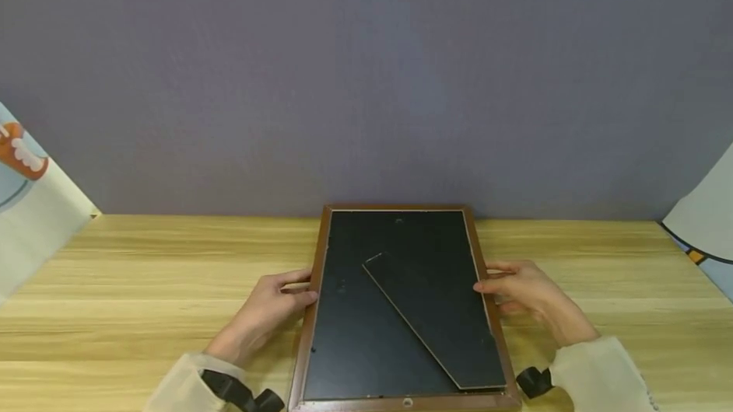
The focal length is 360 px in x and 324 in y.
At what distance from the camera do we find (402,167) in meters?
0.53

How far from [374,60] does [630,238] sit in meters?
0.54

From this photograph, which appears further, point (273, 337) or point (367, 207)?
point (367, 207)

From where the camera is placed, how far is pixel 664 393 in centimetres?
37.6

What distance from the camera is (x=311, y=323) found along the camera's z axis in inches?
17.18

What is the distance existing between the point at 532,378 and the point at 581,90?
1.236 feet

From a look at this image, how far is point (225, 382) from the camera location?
0.34 metres

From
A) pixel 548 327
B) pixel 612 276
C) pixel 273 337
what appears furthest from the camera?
pixel 612 276

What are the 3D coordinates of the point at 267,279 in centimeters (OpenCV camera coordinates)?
(-11.5, 9.7, 44.4)

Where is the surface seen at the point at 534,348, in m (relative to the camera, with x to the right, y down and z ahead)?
(0.210, 0.200, 0.435)

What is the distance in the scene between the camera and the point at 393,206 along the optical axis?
0.59 metres

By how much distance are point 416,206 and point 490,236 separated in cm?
13.6

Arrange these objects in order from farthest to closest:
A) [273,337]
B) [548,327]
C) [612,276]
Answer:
[612,276]
[273,337]
[548,327]

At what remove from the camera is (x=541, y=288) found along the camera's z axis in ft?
1.25

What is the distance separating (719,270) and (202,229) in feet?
2.69

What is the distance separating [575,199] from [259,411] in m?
0.55

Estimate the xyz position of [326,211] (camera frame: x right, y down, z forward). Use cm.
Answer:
(-6.3, 1.0, 59.0)

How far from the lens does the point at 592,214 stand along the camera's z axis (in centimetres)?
60.7

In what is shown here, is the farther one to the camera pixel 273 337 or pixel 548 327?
pixel 273 337

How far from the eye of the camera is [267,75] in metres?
0.45

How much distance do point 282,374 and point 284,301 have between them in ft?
0.32

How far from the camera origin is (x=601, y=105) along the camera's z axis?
0.44 m
